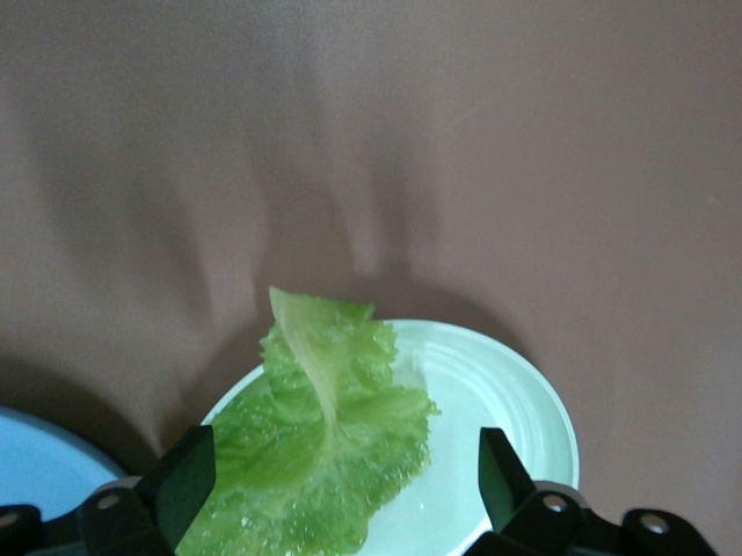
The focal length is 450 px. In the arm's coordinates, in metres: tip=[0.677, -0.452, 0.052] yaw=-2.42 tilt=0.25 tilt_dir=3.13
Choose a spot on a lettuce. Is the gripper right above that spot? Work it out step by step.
Lettuce: at (326, 453)
Where the gripper would land: (339, 417)
Offset right in the image ≈ -0.006 m
Offset up in the image ≈ -0.016 m
Image right, in the arm's axes = (cos(yaw), sin(yaw)) = (cos(-2.42), sin(-2.42)) = (-0.751, -0.661)
Image up, in the arm's axes = (-sin(yaw), cos(yaw)) = (0.661, -0.751)
Move = offset right · image right + offset up · image up = -0.006 · (-0.751, -0.661) + (-0.016) · (0.661, -0.751) = (-0.006, 0.016) m
Goal = tip + move = (0.677, -0.452) + (-0.006, 0.016) = (0.671, -0.436) m
Distance to move = √((-0.006)² + 0.016²) = 0.017 m
Lined up (within 0.02 m)? 0.017 < 0.02, so yes
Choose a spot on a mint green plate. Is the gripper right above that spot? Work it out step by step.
Mint green plate: at (499, 395)
Where the gripper would land: (339, 417)
Offset right in the image ≈ 0.084 m
Offset up in the image ≈ -0.013 m, after correcting for the viewing angle (in raw pixels, the point is above the landing spot)
Image right, in the arm's axes = (cos(yaw), sin(yaw)) = (cos(-2.42), sin(-2.42)) = (-0.751, -0.661)
Image up, in the arm's axes = (-sin(yaw), cos(yaw)) = (0.661, -0.751)
Move = offset right · image right + offset up · image up = 0.084 · (-0.751, -0.661) + (-0.013) · (0.661, -0.751) = (-0.072, -0.046) m
Goal = tip + move = (0.677, -0.452) + (-0.072, -0.046) = (0.605, -0.498) m
Distance to move = √((-0.072)² + (-0.046)²) = 0.085 m
Lined up (within 0.02 m)? 0.085 ≥ 0.02, so no
